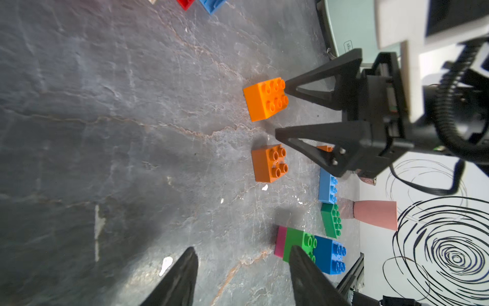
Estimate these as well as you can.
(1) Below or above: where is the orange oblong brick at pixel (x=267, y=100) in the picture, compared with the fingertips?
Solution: Above
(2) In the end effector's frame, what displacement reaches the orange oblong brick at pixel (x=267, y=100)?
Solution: 2.5cm to the right, 5.7cm up, 11.0cm forward
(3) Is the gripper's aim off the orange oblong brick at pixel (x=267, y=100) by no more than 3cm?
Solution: No
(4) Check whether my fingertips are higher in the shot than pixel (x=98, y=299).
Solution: Yes
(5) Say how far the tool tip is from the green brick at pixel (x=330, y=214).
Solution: 27.8cm
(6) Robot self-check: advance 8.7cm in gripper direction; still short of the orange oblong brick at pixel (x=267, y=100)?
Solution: Yes
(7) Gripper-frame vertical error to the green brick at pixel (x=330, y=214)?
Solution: 14.5cm down
